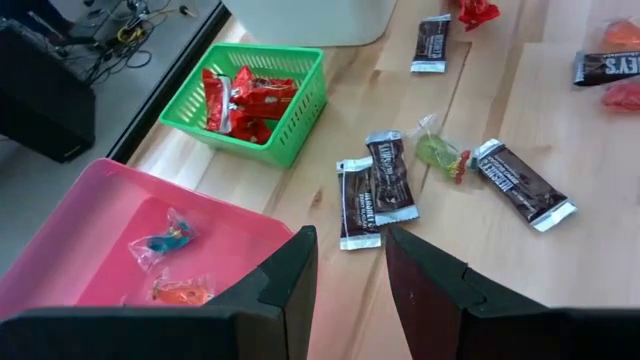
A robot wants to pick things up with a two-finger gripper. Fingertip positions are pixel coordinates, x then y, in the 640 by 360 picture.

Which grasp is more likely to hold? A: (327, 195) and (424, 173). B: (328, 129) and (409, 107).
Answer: A

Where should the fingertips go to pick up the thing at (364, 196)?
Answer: [[329, 194], [422, 178]]

